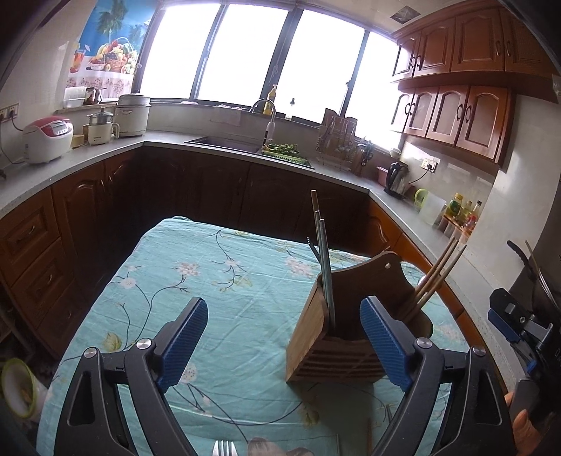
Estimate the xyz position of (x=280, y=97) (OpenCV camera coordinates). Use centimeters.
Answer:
(-1.1, -113.4, 145.7)

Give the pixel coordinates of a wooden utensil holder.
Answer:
[337,336]

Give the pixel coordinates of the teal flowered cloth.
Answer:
(210, 280)

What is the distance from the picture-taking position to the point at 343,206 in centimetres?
114.8

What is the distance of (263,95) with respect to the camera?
1.463 meters

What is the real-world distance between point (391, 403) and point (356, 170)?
1.496 m

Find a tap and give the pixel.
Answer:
(269,127)

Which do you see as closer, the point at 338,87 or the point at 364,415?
the point at 364,415

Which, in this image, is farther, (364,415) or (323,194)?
(323,194)

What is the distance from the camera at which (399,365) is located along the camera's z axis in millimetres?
67

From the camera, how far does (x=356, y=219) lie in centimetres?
117.2

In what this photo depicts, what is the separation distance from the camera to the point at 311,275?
0.470 m

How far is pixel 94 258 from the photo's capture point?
65.8 cm

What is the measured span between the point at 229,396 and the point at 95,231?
2.731ft

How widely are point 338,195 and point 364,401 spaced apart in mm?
1031

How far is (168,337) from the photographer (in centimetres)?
7.3

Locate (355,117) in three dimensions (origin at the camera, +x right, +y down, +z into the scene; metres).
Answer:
(0.565, -0.969, 1.445)

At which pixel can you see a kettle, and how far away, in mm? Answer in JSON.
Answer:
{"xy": [396, 179], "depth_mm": 1340}

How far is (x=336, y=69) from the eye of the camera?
1291mm

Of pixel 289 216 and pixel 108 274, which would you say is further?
pixel 289 216

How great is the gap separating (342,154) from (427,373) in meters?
1.656

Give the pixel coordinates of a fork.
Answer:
(224, 447)

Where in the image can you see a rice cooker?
[47,140]
